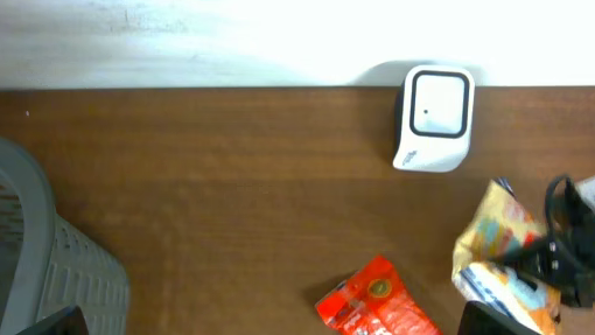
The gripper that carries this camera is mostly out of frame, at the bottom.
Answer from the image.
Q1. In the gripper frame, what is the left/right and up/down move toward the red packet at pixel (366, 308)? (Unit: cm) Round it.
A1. Go 11 centimeters right and 25 centimeters down.

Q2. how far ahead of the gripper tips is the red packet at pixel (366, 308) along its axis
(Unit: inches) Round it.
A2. Roughly 11 inches ahead of the tips.

